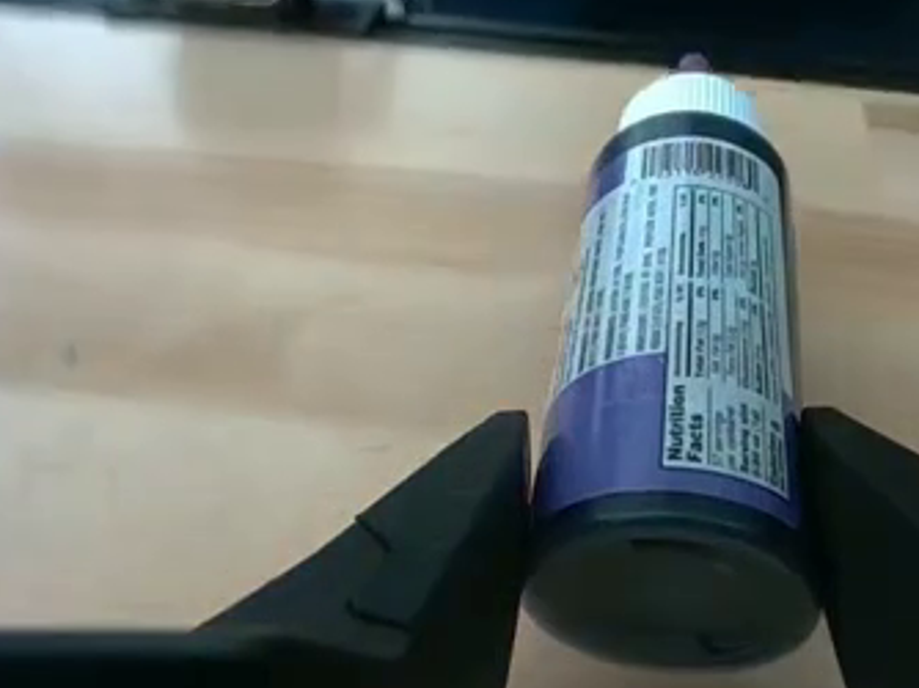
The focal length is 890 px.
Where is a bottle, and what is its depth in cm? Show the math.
Pixel: (680, 320)
Endpoints: (557, 364), (796, 364)
Apparent span = 796 - 557 = 239 px
Actual span ~ 3.0 cm
Depth = focal length * actual span / apparent span = 890 * 3.0 / 239 = 11.2 cm
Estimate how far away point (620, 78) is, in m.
0.25
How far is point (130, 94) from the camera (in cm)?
23.7
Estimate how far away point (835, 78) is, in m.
0.26
